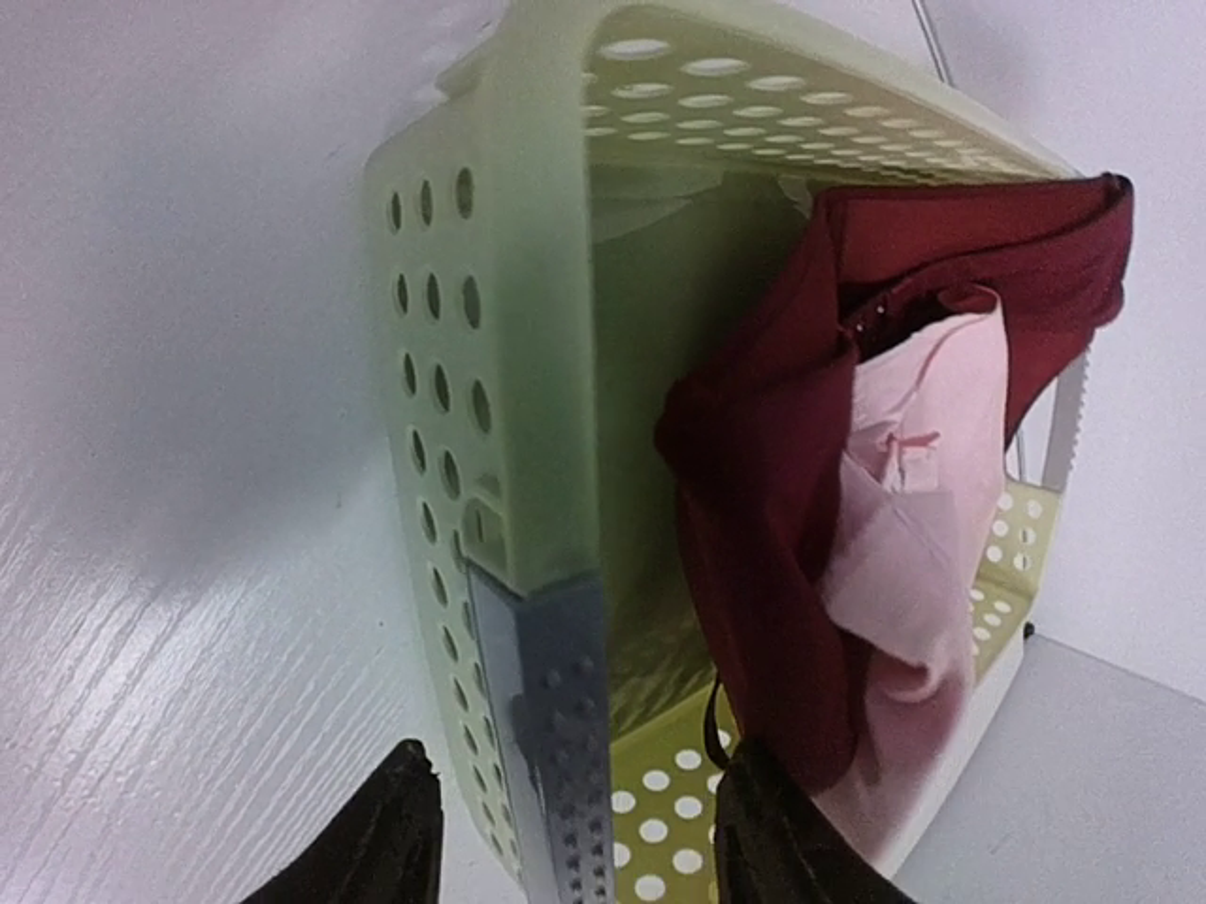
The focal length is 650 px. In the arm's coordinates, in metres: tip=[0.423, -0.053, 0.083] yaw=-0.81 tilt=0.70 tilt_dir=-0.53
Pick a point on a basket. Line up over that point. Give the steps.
Basket: pixel (534, 347)
Spot straight below the gripper: (392, 598)
Offset right in the picture ≈ -0.014 m (as if seen from straight overhead; perspective puts the point's pixel right of the landing spot)
Offset up in the picture ≈ 0.069 m
Picture right, in the arm's axes = (cos(yaw), sin(yaw)) = (cos(-0.81), sin(-0.81)) = (0.689, -0.724)
Picture up, in the arm's axes = (-sin(yaw), cos(yaw)) = (0.724, 0.689)
Move = offset right * picture right + offset up * picture up = -0.014 * (0.689, -0.724) + 0.069 * (0.724, 0.689) = (0.040, 0.058) m
New position = tip + move = (0.423, -0.053) + (0.040, 0.058) = (0.463, 0.005) m
Distance to move = sqrt(0.040^2 + 0.058^2) = 0.070 m
Lined up to begin with (within 0.02 m)? 0.070 >= 0.02, so no
